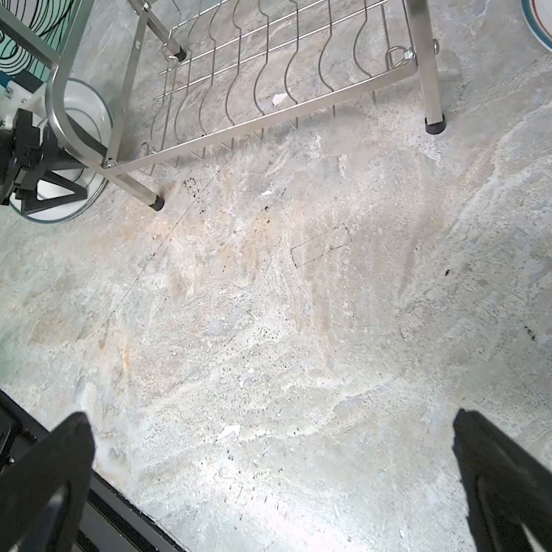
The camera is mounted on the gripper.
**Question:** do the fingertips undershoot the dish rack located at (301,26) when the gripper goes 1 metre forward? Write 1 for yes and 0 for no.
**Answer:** 0

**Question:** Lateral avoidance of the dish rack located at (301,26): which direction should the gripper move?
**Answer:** Left.

